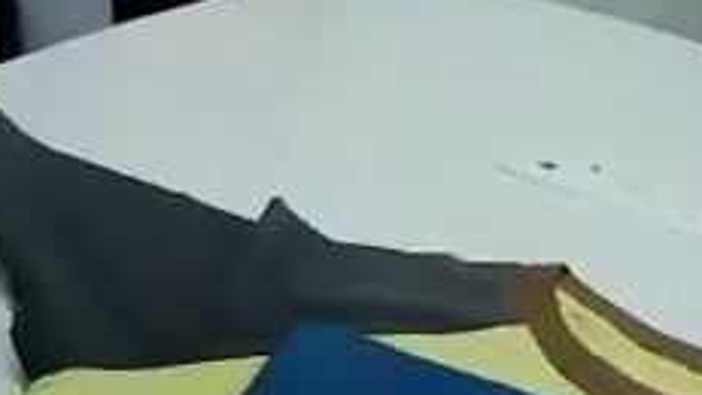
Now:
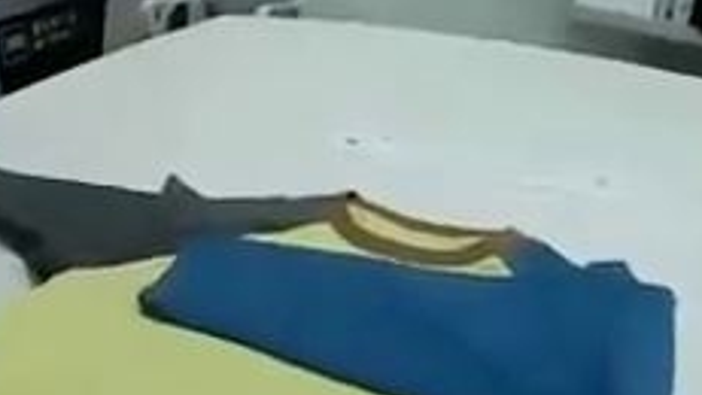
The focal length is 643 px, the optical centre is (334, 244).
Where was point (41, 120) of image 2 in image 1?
[132, 71]
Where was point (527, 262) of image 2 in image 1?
out of view
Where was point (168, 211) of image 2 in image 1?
[264, 260]
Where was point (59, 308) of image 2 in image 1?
out of view
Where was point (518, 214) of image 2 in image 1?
out of view
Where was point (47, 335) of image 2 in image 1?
out of view
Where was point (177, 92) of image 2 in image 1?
[305, 56]
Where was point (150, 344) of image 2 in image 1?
out of view
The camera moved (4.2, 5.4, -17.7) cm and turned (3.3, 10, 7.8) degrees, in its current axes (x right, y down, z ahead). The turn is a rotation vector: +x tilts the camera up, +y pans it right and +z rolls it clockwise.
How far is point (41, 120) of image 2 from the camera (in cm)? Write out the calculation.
Match in image 1: (132, 71)
Lens distortion: too large to triangulate
Depth by eye ≈ 64.5 cm
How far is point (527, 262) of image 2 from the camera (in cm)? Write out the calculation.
Match in image 1: out of view, so can't triangulate
Depth by eye ≈ 38.6 cm
